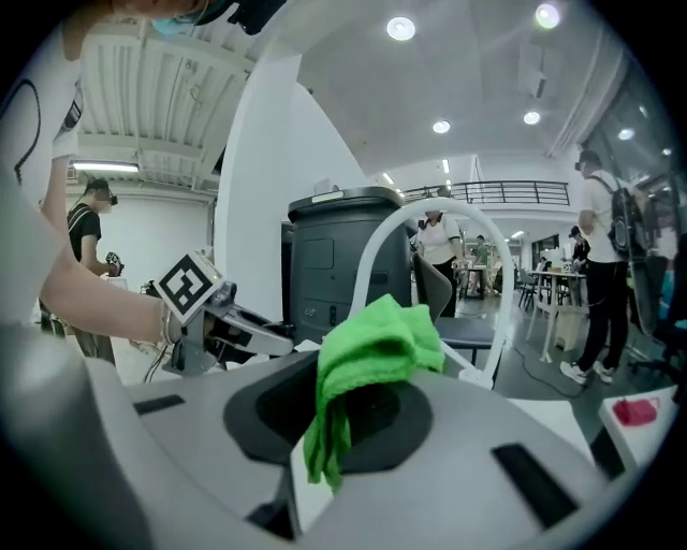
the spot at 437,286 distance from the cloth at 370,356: 2.3 feet
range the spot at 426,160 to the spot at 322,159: 15.2 feet
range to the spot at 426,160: 14.4 feet
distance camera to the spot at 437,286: 2.1 feet
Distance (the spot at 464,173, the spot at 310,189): 17.9 feet
